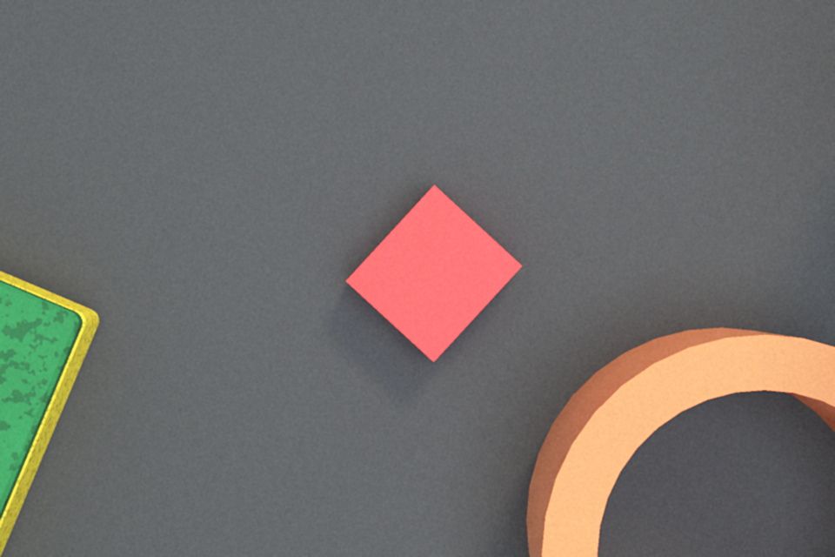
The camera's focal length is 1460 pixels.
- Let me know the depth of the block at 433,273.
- It's about 367 mm away.
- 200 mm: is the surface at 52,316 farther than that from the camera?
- Yes.
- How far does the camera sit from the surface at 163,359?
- I'd say 383 mm.
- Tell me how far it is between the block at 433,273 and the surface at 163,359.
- Approximately 75 mm.
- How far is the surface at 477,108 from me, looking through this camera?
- The surface at 477,108 sits about 383 mm away.
